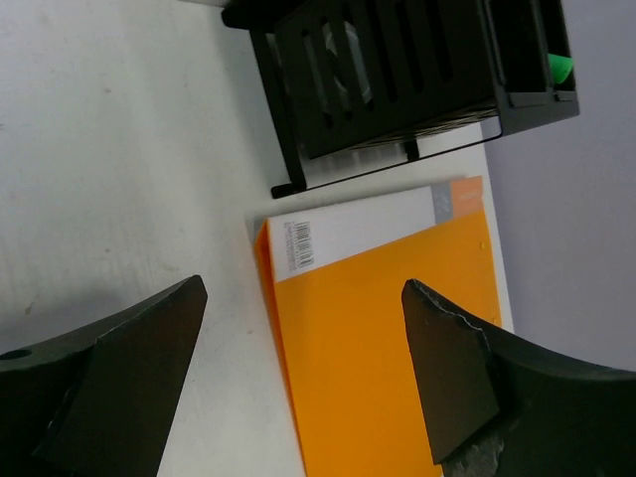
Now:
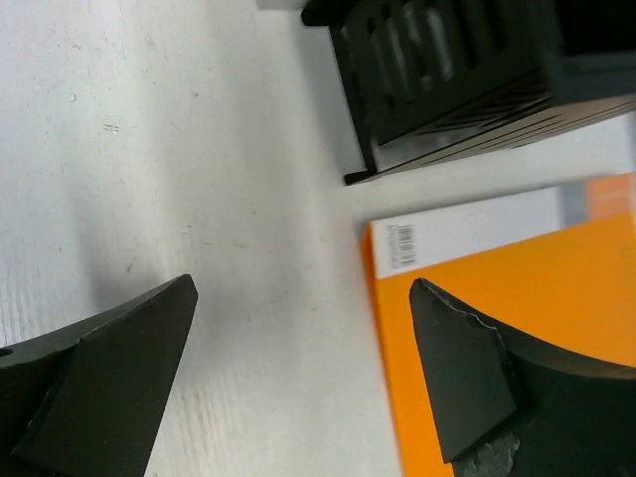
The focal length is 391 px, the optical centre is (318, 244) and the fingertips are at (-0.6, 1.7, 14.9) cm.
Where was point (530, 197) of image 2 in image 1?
[409, 195]
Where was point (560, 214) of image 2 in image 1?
[434, 211]
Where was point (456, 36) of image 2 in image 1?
[403, 60]
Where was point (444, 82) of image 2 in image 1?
[388, 104]
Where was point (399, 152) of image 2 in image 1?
[320, 163]
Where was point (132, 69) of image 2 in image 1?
[20, 50]
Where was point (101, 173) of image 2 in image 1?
out of view
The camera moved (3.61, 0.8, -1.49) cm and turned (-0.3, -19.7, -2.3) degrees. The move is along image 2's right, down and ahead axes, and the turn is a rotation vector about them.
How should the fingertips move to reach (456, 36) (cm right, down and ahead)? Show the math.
Same point in image 1: (403, 60)
Lens distortion: small
Corrected for the turn = (403, 60) rotated by (0.3, 19.7, 2.3) degrees = (572, 36)
Shift in x = 572 - 456 = 116 px
Pixels from centre = 572 - 318 = 254 px
Depth = (focal length × move right - pixels from centre × move ahead) / shift = (391 × 3.61 - 254 × (-1.49)) / 116 = (1411.51 - (-378.46)) / 116 = 1789.97 / 116 = 15.4 cm
Right of the camera = (x - centre x) × depth / focal length = (456 - 318) × 15.4 / 391 = 5.4 cm
Down from the camera = (y - centre y) × depth / focal length = (36 - 244) × 15.4 / 391 = -8.2 cm
From the fingertips = (right, down, depth) - fingertips = (5.4, -8.2, 15.4) - (-0.6, 1.7, 14.9) = (6.0, -9.9, 0.5) cm
Is that point where the fingertips would close? no
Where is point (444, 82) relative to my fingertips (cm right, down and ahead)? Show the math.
Same point in image 1: (388, 104)
Lens distortion: small
Corrected for the turn = (388, 104) rotated by (0.3, 19.7, 2.3) degrees = (550, 88)
Shift in x = 550 - 444 = 106 px
Pixels from centre = 550 - 318 = 232 px
Depth = (focal length × move right - pixels from centre × move ahead) / shift = (391 × 3.61 - 232 × (-1.49)) / 106 = (1411.51 - (-345.68)) / 106 = 1757.19 / 106 = 16.6 cm
Right of the camera = (x - centre x) × depth / focal length = (444 - 318) × 16.6 / 391 = 5.3 cm
Down from the camera = (y - centre y) × depth / focal length = (82 - 244) × 16.6 / 391 = -6.9 cm
From the fingertips = (right, down, depth) - fingertips = (5.3, -6.9, 16.6) - (-0.6, 1.7, 14.9) = (5.9, -8.6, 1.7) cm
Is that point where the fingertips would close? no
